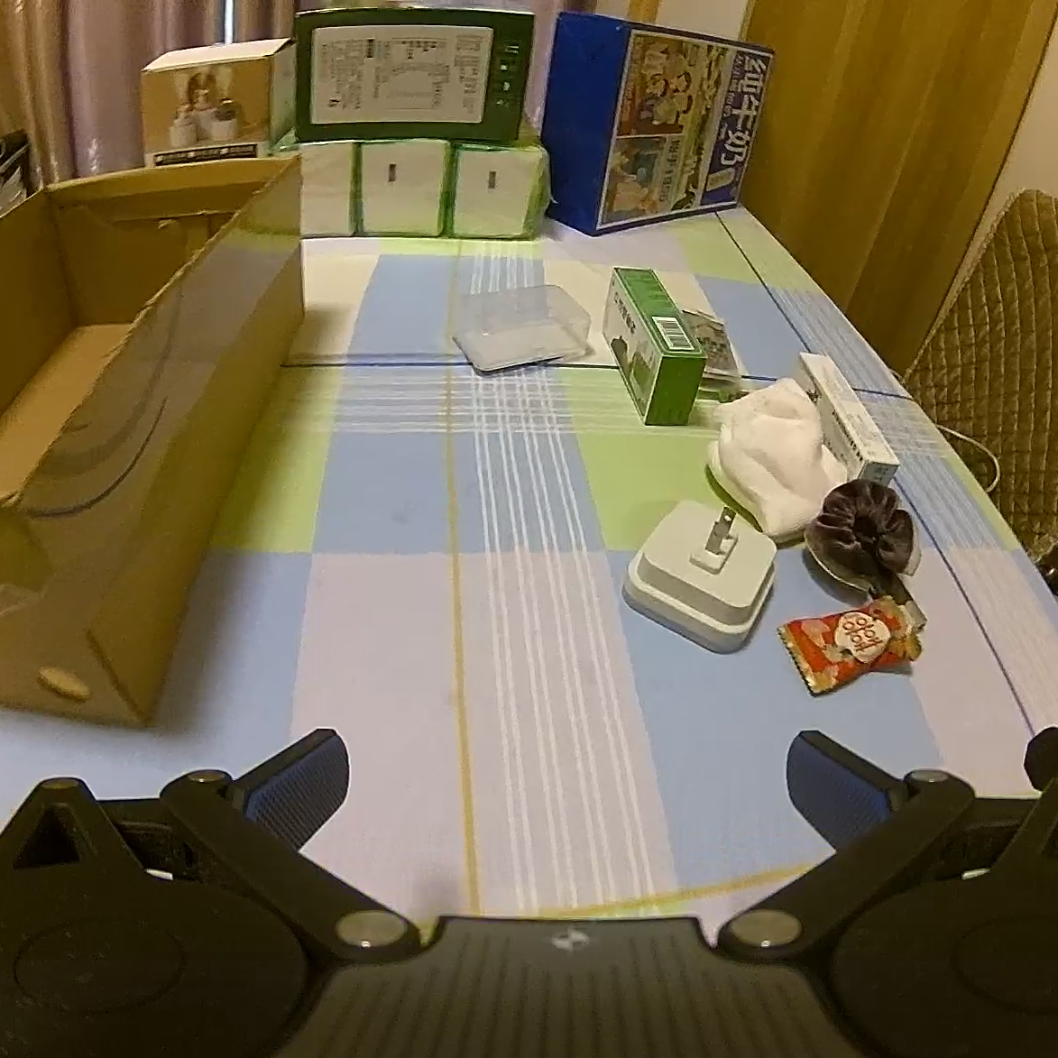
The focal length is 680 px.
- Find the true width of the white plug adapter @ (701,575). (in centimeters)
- 6.3 cm
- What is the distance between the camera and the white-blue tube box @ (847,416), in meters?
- 0.405 m
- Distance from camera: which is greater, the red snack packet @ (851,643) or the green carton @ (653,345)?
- the green carton
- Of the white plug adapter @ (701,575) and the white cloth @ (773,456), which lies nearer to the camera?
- the white plug adapter
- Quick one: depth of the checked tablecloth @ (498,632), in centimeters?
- 30.1 cm
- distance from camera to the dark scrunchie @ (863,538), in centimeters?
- 34.0 cm
